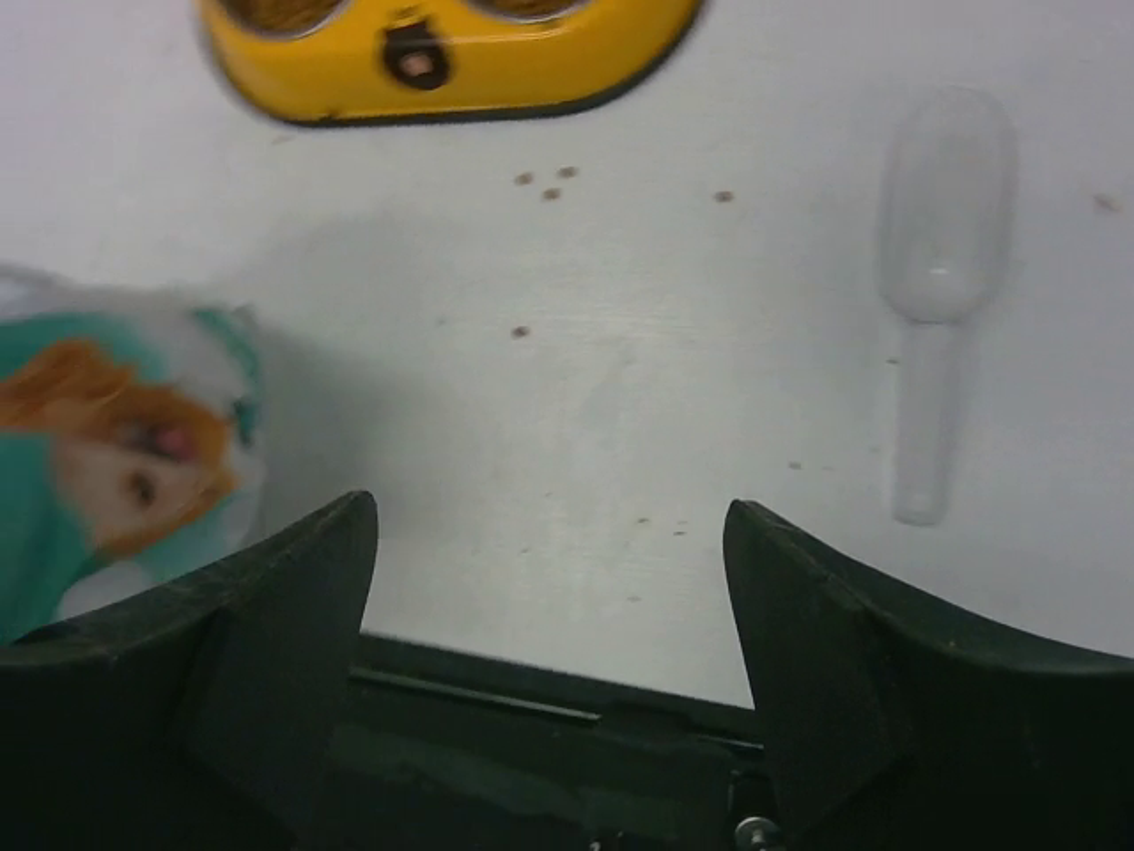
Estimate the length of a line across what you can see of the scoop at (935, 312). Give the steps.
Actual size ≈ 25.3 cm
Edge pixels: (912, 523), (960, 86)
Apparent size = √((960 - 912)² + (523 - 86)²) = 440 px
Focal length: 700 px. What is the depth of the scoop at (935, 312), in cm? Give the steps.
Distance = focal length · actual size / apparent size = 700 · 25.3 / 440 = 40.2 cm
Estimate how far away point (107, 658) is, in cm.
6.3
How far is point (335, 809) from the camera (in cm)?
49.8
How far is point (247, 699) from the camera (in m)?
0.087
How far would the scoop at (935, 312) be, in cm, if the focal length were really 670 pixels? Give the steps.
Distance = focal length · actual size / apparent size = 670 · 25.3 / 440 = 38.5 cm
